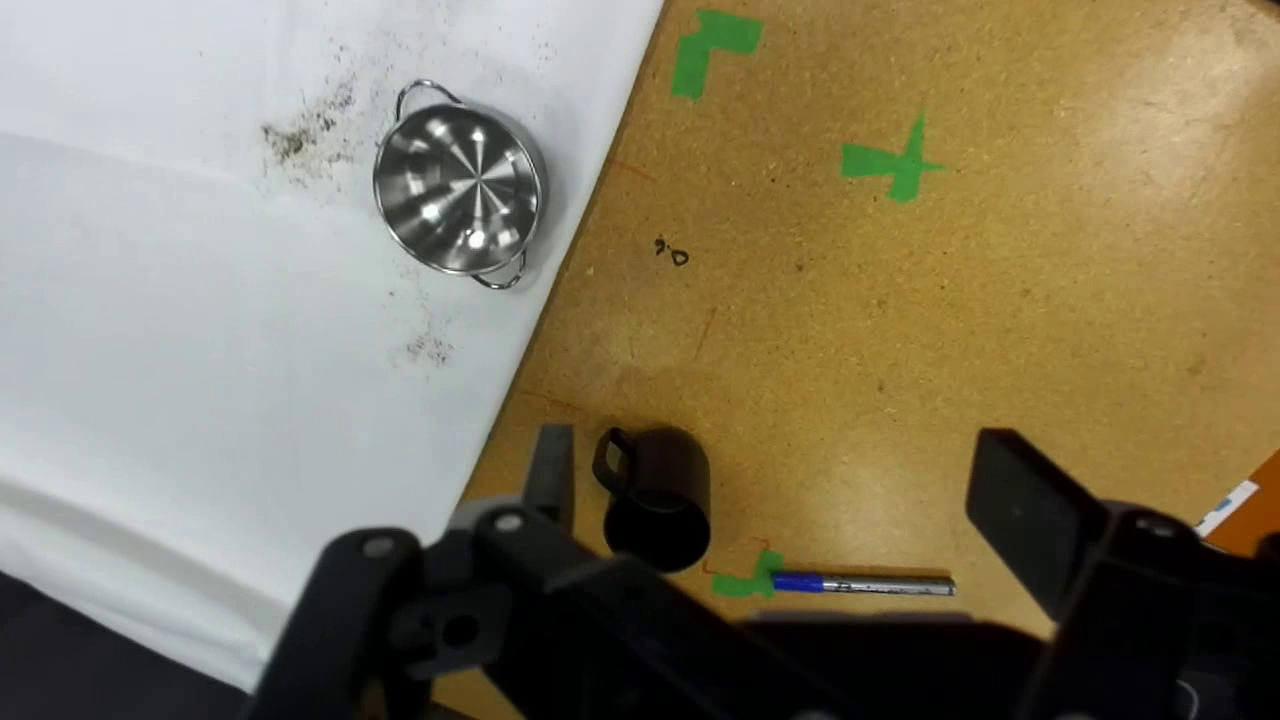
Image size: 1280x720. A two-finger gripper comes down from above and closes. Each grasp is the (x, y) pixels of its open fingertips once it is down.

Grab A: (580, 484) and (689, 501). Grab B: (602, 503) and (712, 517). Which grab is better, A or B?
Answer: B

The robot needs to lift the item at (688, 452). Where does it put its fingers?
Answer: [[602, 502], [714, 512]]

